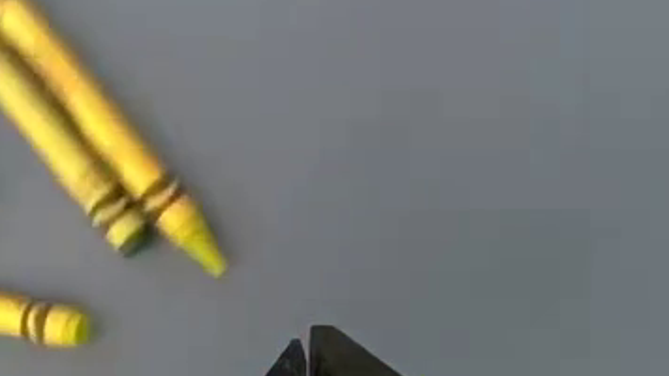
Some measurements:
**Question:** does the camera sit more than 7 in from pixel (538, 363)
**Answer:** No

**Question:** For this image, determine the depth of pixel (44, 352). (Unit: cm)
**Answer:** 13.9

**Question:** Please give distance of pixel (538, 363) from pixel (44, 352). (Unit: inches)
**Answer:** 4.5

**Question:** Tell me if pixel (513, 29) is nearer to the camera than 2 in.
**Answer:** No

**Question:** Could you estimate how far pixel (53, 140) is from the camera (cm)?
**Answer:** 13.0

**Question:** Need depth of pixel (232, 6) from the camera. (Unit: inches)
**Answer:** 5.3

